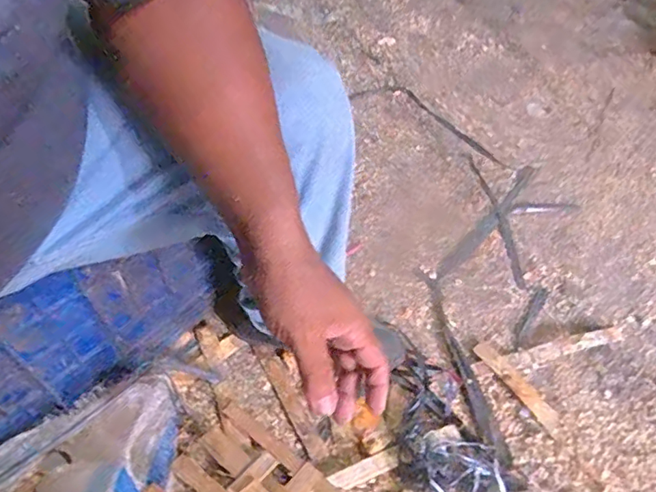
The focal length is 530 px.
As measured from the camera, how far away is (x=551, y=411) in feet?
2.679

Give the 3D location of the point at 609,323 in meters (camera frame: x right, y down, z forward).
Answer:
(0.513, 0.141, 0.916)

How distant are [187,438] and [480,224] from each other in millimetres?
673

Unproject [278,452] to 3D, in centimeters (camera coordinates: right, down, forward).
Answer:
(-7.0, 29.4, 74.8)

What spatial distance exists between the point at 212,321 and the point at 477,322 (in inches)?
18.13

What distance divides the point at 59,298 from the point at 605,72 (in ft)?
4.577

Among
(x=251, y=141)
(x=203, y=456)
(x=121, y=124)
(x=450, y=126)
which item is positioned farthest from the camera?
(x=450, y=126)

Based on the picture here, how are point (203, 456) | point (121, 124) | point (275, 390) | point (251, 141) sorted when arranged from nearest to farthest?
point (251, 141) < point (121, 124) < point (203, 456) < point (275, 390)

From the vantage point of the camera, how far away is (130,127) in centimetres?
44.9

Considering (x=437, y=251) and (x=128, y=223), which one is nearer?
(x=128, y=223)

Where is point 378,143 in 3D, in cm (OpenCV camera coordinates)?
(11.6, -22.9, 118.4)

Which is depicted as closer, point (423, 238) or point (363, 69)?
point (423, 238)

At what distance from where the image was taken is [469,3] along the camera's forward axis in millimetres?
1584

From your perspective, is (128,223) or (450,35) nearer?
(128,223)

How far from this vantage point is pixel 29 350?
621mm

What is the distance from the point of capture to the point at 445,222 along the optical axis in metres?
1.062

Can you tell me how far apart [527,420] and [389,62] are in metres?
0.935

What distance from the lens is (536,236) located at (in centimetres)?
104.2

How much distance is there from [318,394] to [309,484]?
1.330ft

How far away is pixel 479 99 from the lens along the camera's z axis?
1317mm

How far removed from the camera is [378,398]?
0.422 m

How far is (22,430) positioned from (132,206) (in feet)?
1.326

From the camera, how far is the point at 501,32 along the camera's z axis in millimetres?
1463
